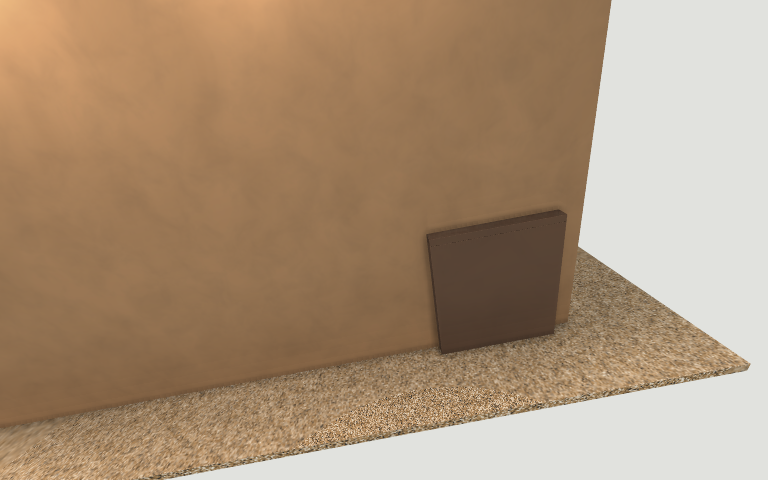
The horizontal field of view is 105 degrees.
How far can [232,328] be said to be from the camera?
1.713 meters

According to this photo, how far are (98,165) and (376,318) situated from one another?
4.907 feet

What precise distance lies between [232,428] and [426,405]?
41.96 inches

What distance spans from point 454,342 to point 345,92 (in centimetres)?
147.3

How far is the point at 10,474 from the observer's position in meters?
1.614

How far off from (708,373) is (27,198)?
3296 millimetres

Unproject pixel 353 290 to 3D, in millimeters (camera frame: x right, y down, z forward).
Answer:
(-170, 281, 1667)

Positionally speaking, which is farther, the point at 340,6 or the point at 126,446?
the point at 126,446

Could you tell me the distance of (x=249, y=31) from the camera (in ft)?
3.689

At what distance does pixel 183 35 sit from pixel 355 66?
641 mm

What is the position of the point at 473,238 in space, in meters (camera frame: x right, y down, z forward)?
(0.450, -0.008, 1.505)

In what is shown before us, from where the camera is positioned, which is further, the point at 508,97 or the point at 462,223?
the point at 462,223

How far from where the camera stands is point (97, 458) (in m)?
1.612

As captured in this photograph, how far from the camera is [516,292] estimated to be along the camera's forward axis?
167.7 centimetres

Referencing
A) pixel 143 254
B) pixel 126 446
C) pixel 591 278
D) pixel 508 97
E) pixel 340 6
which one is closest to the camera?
pixel 340 6

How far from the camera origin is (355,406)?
5.350ft

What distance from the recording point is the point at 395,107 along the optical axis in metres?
1.279

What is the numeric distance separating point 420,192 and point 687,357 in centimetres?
164.6

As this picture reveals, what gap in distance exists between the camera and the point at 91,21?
42.32 inches

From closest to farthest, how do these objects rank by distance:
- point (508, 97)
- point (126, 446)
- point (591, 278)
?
point (508, 97) → point (126, 446) → point (591, 278)

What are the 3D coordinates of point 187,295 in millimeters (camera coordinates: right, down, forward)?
(-1047, 296, 1595)

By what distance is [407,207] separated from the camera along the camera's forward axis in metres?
1.480

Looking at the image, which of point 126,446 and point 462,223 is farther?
point 126,446
